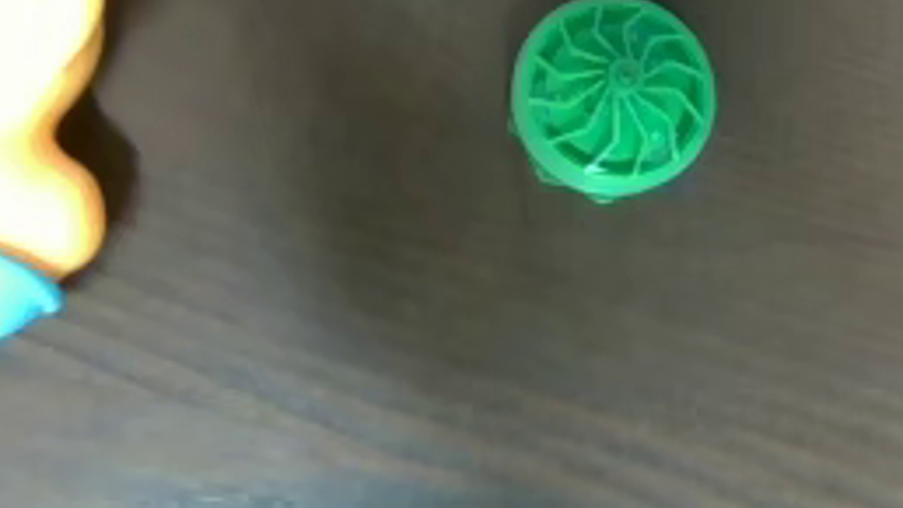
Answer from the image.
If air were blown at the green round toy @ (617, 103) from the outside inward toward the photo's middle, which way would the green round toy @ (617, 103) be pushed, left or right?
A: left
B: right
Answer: A
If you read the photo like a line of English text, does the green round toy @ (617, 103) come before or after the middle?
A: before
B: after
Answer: B
